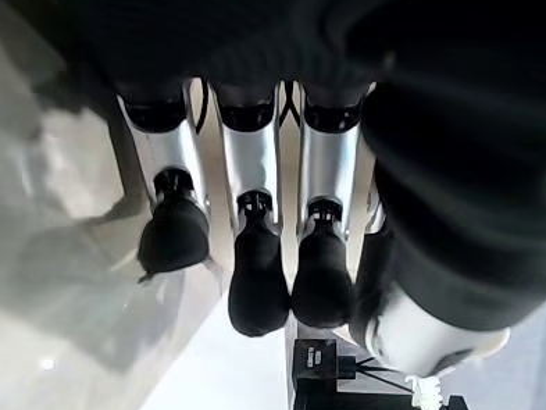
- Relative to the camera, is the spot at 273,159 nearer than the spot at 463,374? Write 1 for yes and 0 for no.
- 1
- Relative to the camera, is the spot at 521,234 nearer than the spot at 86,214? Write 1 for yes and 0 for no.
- 1
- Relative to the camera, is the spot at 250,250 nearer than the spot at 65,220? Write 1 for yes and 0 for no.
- 0
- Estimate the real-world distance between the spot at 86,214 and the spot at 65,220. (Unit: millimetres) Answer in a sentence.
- The distance from the spot at 86,214 to the spot at 65,220 is 8 mm.
